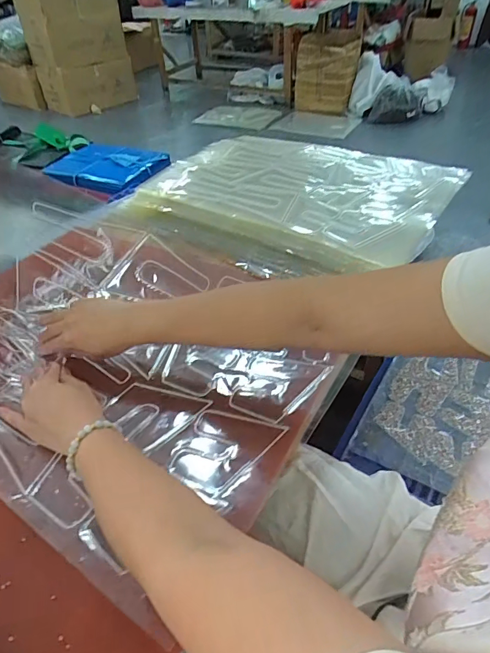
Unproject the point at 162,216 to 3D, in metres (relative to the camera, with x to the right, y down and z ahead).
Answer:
(-0.165, -0.220, 0.872)

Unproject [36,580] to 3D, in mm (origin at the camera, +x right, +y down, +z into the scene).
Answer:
(-188, 228, 391)

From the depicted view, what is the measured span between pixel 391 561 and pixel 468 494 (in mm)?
218

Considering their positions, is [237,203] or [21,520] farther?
[237,203]

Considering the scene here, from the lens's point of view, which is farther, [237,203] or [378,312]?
[237,203]

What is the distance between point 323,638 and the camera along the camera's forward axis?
0.599ft

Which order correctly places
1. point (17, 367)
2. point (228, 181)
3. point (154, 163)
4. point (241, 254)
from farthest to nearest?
point (154, 163)
point (228, 181)
point (241, 254)
point (17, 367)

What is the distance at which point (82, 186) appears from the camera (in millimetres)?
2192

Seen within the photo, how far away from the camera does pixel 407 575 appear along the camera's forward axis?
0.460m

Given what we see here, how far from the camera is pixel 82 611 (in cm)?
36.9

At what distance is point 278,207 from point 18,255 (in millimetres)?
1276

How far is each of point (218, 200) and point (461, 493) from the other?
70.4 cm

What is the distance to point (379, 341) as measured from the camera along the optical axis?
1.323 feet

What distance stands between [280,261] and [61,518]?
50.2cm

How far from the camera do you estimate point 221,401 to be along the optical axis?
53.1cm

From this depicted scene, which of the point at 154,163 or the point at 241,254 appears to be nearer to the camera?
the point at 241,254

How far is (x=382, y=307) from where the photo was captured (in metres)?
0.399

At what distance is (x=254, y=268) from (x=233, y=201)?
18.3 cm

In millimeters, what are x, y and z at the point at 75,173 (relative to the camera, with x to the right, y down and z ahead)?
(-879, -794, 2251)

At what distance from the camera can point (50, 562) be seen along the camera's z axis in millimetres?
401

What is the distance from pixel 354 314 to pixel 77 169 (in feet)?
7.434

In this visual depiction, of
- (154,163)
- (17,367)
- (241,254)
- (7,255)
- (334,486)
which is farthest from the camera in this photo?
(154,163)

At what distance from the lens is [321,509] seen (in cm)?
51.1
